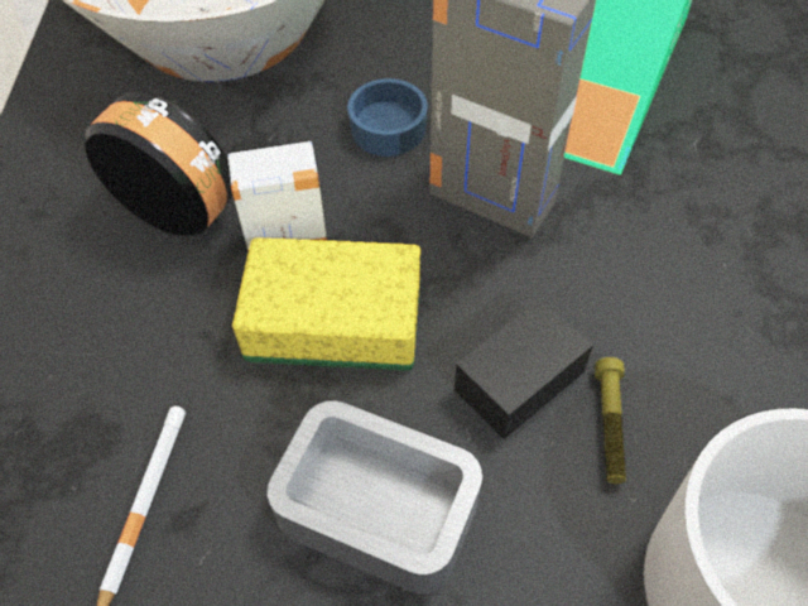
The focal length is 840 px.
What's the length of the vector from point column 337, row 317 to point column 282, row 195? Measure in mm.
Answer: 74 mm
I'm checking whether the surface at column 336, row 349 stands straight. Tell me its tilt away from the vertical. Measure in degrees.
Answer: 0 deg
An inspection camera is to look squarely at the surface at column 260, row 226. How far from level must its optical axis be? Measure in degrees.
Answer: 0 deg
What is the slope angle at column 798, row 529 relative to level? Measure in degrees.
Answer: 0 deg
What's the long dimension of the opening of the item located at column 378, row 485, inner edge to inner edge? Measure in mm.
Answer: 74 mm
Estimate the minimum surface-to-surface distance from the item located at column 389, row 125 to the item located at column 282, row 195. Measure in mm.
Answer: 64 mm
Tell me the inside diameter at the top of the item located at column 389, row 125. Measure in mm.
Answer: 45 mm
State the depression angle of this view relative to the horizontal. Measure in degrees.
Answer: 56 deg
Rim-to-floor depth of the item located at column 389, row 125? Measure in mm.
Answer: 16 mm
